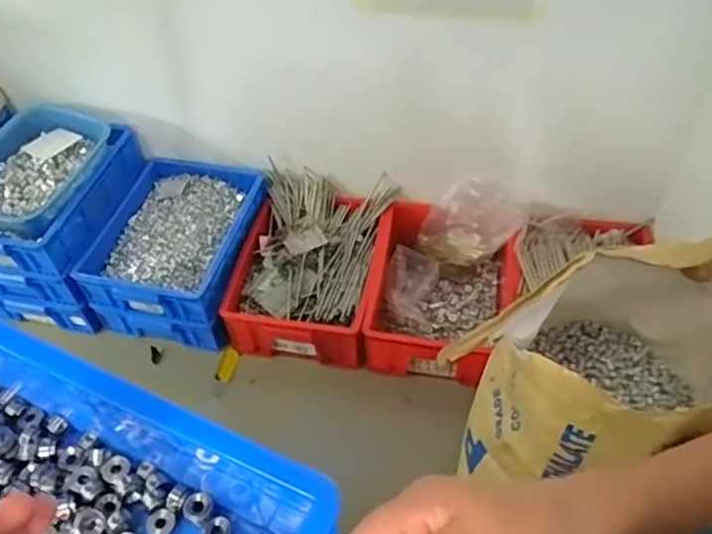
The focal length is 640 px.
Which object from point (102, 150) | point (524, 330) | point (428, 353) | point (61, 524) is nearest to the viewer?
point (61, 524)

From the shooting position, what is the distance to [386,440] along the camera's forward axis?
1.36m

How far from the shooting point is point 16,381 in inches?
20.51

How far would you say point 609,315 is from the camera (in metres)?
1.05

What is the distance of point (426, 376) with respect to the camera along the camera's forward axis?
55.11 inches

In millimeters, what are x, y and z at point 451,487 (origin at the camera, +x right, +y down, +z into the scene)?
(48, 112, 324)

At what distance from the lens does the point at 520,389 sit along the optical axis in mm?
797

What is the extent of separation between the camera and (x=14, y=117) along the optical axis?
5.239 feet

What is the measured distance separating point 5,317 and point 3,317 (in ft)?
0.19

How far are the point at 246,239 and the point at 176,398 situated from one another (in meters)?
0.42

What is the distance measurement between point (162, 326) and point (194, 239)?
216 mm

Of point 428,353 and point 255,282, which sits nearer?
point 428,353

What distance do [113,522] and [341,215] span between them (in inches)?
46.87

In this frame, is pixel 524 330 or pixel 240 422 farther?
pixel 240 422

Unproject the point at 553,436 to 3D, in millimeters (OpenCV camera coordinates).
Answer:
(247, 212, 796)

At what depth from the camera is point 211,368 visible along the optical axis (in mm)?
1446

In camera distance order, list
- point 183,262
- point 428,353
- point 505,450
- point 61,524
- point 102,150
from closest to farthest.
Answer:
point 61,524 < point 505,450 < point 428,353 < point 183,262 < point 102,150

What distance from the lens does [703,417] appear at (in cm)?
70.8

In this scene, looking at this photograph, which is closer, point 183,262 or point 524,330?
point 524,330

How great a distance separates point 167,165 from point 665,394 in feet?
4.27

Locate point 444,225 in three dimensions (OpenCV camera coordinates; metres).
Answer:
(0.217, -0.101, 1.571)

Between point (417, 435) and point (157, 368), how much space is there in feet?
2.05

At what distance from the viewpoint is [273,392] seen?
1.39 m
